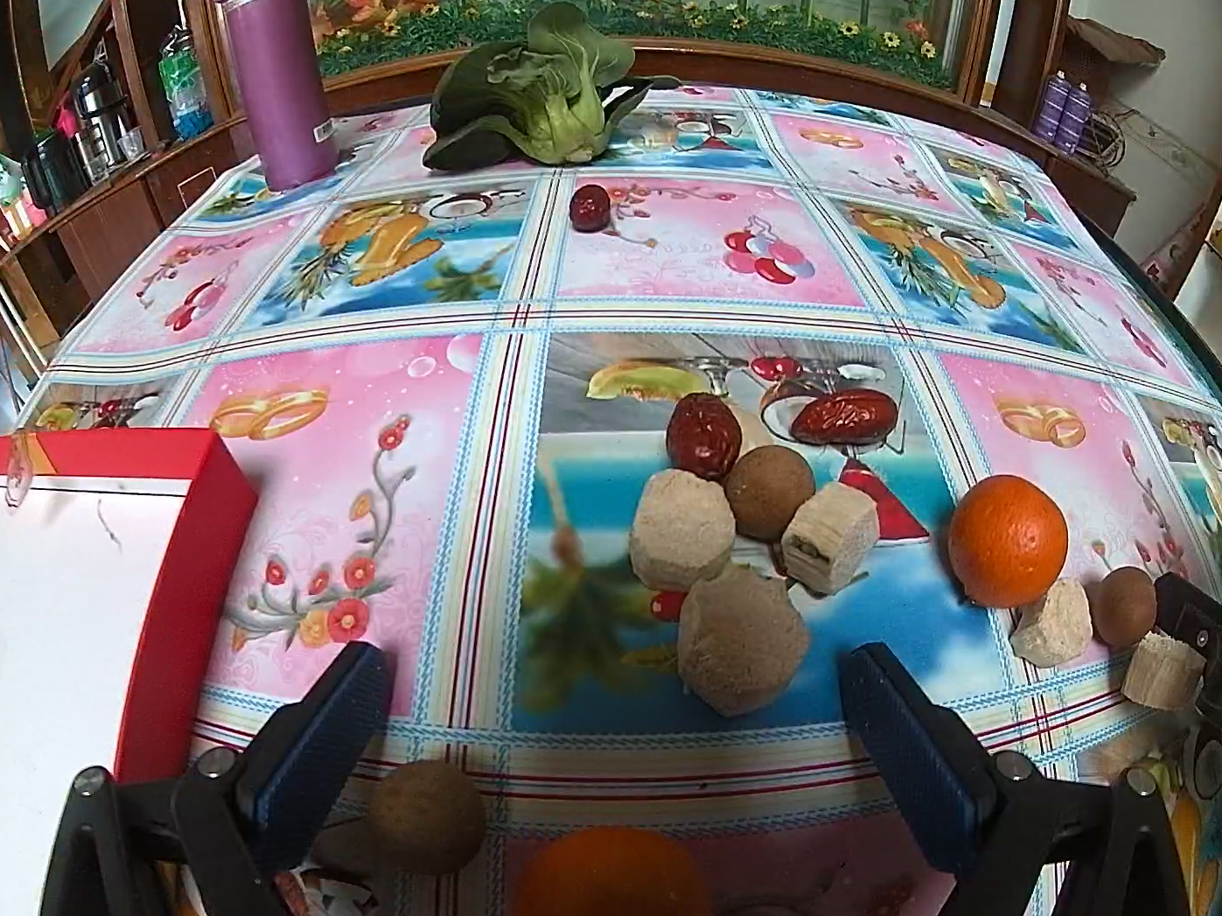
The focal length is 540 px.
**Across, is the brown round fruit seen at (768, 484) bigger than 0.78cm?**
yep

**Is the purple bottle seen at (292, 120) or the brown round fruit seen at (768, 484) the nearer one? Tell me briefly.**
The brown round fruit is the nearer one.

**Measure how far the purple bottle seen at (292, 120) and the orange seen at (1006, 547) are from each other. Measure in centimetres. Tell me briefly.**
About 45.6cm, straight-line.

